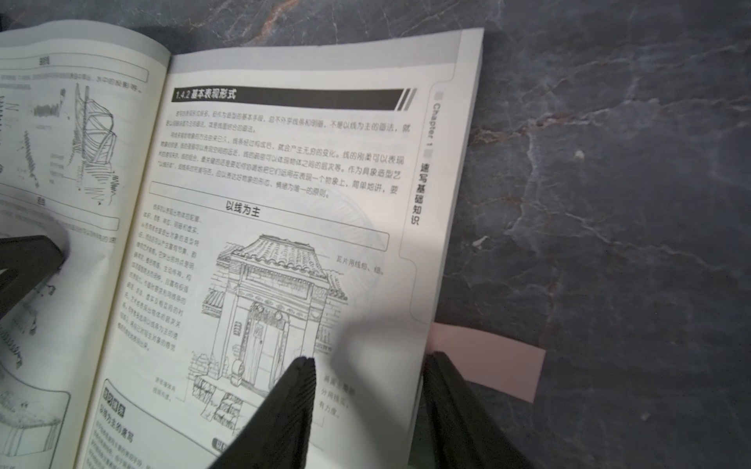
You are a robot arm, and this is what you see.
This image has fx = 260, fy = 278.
Q: If a divider were set up midway between the note and the book, which compartment would the book end up in, from the camera's view: right or left?
A: left
Q: Of the two ends of the x-interval covering the note and the book, which, right or left, is set by the note?
A: right
